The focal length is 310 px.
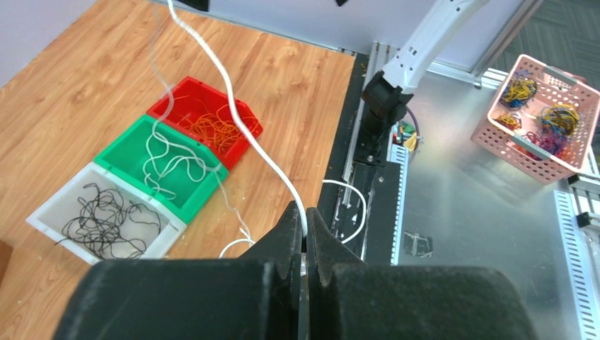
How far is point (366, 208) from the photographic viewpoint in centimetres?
59.7

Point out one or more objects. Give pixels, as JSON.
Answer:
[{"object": "white cable", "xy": [280, 173]}]

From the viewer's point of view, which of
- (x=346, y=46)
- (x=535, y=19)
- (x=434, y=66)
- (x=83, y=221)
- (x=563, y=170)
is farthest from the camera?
(x=535, y=19)

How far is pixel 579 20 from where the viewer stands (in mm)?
2688

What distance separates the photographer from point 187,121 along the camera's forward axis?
639 mm

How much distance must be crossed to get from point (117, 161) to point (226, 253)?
24.7 centimetres

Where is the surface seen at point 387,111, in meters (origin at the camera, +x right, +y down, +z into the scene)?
(0.156, -0.117, 0.581)

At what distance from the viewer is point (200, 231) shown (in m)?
0.54

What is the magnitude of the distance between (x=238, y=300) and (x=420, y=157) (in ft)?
2.29

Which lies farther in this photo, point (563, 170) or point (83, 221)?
point (563, 170)

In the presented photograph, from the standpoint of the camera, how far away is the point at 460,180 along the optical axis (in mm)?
661

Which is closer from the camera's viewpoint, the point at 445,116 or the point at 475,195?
the point at 475,195

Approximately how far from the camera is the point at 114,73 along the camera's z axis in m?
0.69

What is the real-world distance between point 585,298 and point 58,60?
3.926 ft

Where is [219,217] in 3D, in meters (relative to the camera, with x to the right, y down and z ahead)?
(-0.156, 0.080, 0.556)

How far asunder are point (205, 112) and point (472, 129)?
0.63m

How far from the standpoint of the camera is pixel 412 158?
2.209ft

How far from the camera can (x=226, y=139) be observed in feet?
1.96
